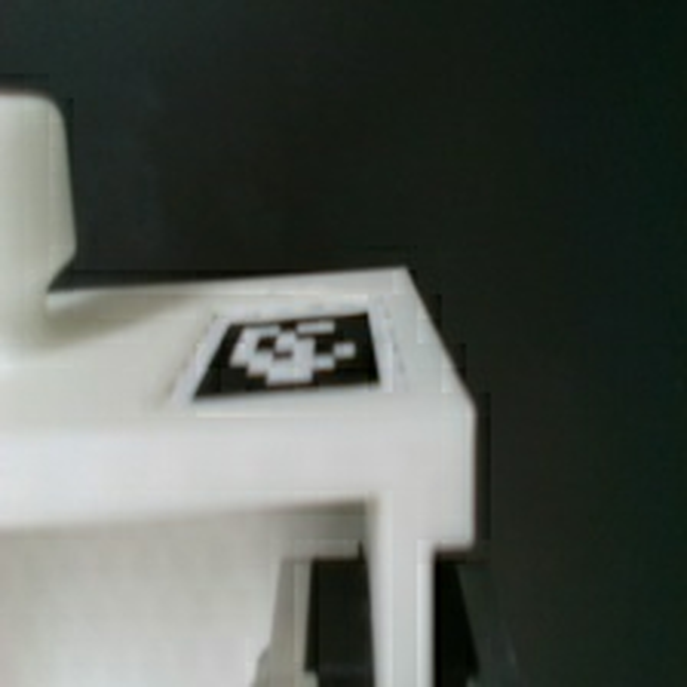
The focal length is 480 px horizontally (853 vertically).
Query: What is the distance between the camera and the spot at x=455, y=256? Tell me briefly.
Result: 13.7 centimetres, roughly.
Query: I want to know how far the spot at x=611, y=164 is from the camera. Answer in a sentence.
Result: That's 13.3 centimetres.
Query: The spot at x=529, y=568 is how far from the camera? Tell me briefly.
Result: Roughly 15.5 centimetres from the viewpoint.
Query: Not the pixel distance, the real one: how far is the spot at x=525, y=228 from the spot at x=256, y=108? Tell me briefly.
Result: Roughly 7.7 centimetres in a straight line.
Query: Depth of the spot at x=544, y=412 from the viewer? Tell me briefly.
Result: Close to 14.5 centimetres.
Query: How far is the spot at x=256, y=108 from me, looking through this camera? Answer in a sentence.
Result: I'd say 13.0 centimetres.
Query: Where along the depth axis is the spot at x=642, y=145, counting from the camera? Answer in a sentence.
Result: It's 13.2 centimetres away.
